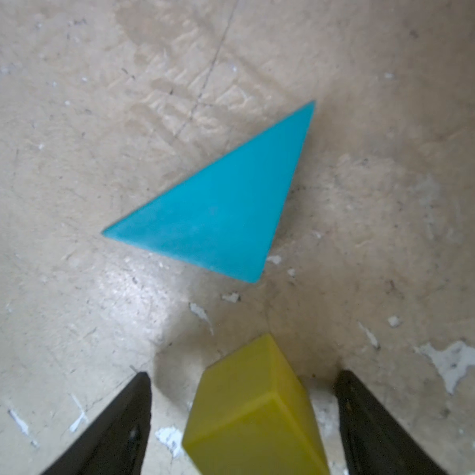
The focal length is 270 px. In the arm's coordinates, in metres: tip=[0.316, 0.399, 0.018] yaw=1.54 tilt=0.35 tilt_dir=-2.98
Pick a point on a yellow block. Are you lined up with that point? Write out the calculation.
Yellow block: at (253, 410)
Spot straight below the gripper: (239, 389)
Gap right in the picture ≈ 0.005 m
Gap up in the picture ≈ 0.012 m, ignoring height (the point only appears below the landing spot because of the viewpoint)
Picture right, in the arm's axes = (cos(yaw), sin(yaw)) = (cos(1.54), sin(1.54)) = (0.031, 1.000)
Picture up, in the arm's axes = (-sin(yaw), cos(yaw)) = (-1.000, 0.031)
Move = gap right × picture right + gap up × picture up = 0.005 × (0.031, 1.000) + 0.012 × (-1.000, 0.031) = (-0.012, 0.005) m
Goal = tip + move = (0.316, 0.399) + (-0.012, 0.005) = (0.304, 0.404) m
Distance to move = √((-0.012)² + 0.005²) = 0.013 m
Lined up (within 0.02 m)? 0.013 < 0.02, so yes
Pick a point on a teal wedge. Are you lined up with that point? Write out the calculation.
Teal wedge: at (216, 210)
Spot straight below the gripper: (239, 389)
Gap right in the picture ≈ -0.004 m
Gap up in the picture ≈ 0.060 m
Picture right, in the arm's axes = (cos(yaw), sin(yaw)) = (cos(1.54), sin(1.54)) = (0.031, 1.000)
Picture up, in the arm's axes = (-sin(yaw), cos(yaw)) = (-1.000, 0.031)
Move = gap right × picture right + gap up × picture up = -0.004 × (0.031, 1.000) + 0.060 × (-1.000, 0.031) = (-0.060, -0.002) m
Goal = tip + move = (0.316, 0.399) + (-0.060, -0.002) = (0.256, 0.397) m
Distance to move = √((-0.060)² + (-0.002)²) = 0.060 m
Lined up (within 0.02 m)? 0.060 ≥ 0.02, so no
